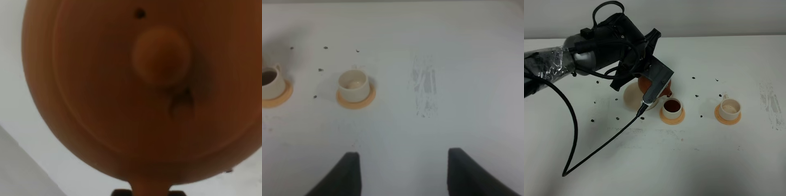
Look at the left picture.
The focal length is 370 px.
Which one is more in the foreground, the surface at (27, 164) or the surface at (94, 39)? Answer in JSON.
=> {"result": "surface at (94, 39)"}
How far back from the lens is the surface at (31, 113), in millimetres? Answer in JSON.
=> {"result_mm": 354}
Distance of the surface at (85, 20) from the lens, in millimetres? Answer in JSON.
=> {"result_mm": 84}
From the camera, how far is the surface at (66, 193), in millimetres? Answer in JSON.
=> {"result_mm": 410}
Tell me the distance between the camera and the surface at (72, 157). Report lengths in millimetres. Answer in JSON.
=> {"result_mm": 367}
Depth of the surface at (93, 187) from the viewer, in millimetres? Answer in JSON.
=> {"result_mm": 381}
